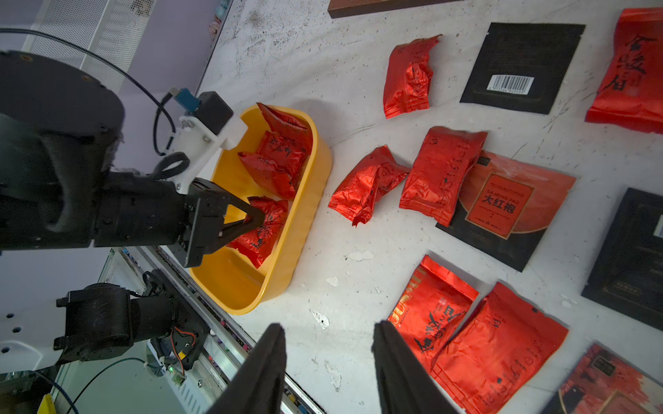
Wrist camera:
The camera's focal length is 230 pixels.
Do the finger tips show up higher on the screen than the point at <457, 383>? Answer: Yes.
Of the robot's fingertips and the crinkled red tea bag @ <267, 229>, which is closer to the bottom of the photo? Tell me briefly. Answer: The robot's fingertips are nearer the bottom of the photo than the crinkled red tea bag @ <267, 229>.
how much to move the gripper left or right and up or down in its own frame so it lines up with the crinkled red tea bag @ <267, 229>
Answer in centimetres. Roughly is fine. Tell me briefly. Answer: Move the gripper 8 cm left and 8 cm down.
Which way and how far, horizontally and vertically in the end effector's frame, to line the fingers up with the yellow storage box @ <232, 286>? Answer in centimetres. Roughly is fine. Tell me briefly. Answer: Move the gripper 14 cm left and 16 cm down.
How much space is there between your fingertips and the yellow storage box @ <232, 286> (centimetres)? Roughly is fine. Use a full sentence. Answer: The yellow storage box @ <232, 286> is located 27 cm from the end effector's fingertips.
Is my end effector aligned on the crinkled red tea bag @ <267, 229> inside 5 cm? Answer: No.
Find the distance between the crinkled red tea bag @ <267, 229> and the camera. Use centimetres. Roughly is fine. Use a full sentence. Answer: The crinkled red tea bag @ <267, 229> sits 31 cm from the camera.
